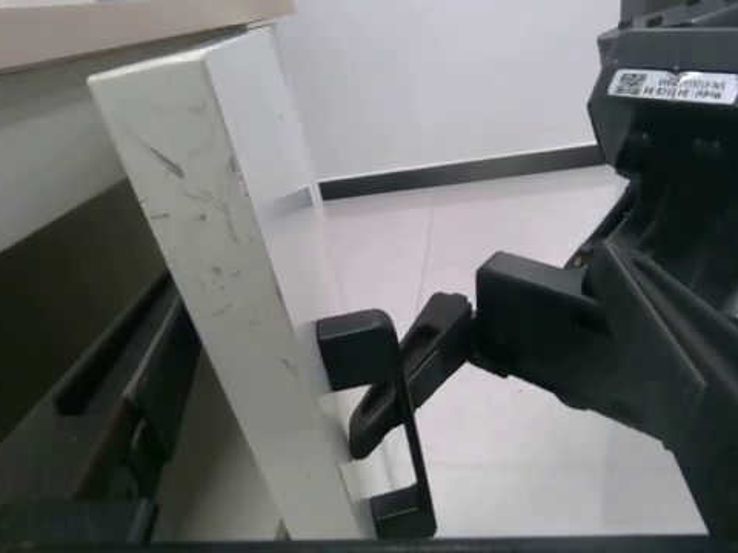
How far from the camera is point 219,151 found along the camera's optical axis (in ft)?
0.29

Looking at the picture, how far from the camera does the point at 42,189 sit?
0.666 feet

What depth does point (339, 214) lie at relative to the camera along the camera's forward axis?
1.47 metres

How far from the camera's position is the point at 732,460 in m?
0.07

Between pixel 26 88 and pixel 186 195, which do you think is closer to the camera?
pixel 186 195

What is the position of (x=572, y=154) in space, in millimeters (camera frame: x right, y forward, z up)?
(631, 1561, 379)

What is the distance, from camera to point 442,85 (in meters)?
1.46

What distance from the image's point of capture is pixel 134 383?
0.268ft

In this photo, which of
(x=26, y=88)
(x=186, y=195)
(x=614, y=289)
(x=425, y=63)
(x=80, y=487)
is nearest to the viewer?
(x=80, y=487)

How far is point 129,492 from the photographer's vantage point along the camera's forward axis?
0.253 feet

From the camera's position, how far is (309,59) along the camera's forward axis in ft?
4.67

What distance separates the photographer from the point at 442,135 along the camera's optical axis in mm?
1518

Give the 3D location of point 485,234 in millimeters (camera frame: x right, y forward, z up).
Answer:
(292, 1272, 106)

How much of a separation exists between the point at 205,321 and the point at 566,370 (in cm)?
14.5

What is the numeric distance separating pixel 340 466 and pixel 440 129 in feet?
4.86

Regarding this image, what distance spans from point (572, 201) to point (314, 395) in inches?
54.96

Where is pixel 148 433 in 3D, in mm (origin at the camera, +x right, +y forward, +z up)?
(-37, 84, -26)

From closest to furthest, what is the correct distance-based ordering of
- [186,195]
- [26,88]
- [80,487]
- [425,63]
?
1. [80,487]
2. [186,195]
3. [26,88]
4. [425,63]

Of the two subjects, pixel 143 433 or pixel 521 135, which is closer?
pixel 143 433

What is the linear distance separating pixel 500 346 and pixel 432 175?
1.41m

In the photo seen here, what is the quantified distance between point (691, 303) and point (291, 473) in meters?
0.10

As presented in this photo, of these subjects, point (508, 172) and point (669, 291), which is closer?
point (669, 291)
